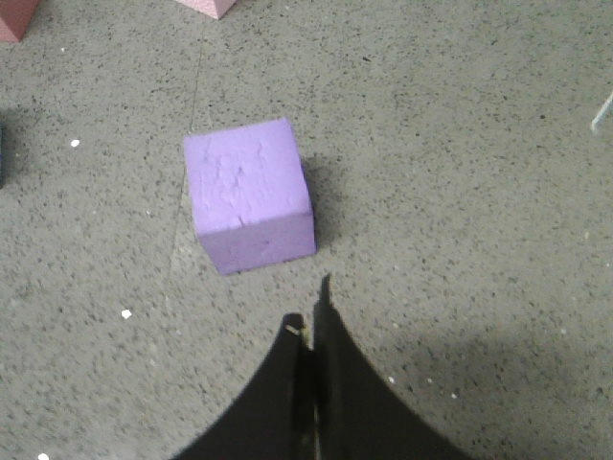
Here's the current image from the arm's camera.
Q1. Confirm or deny: the purple cube is wider than 9.2 cm. Answer yes or no.
A1. No

